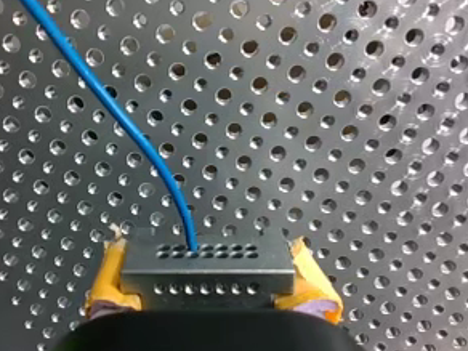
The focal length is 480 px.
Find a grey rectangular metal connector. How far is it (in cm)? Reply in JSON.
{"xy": [231, 274], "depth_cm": 11.1}
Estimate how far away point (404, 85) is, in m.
0.256
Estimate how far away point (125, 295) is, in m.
0.114
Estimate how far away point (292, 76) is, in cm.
26.1
